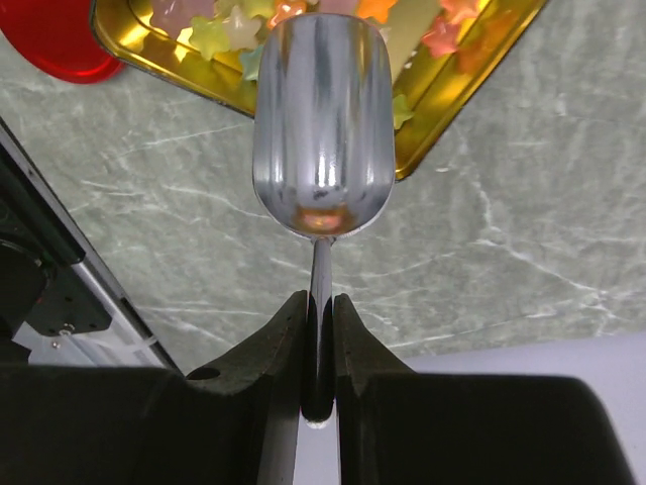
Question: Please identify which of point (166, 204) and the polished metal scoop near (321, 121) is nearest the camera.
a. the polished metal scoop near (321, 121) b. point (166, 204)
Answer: a

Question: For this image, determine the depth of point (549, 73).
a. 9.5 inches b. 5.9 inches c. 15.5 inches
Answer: a

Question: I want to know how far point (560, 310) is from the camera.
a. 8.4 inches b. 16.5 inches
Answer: b

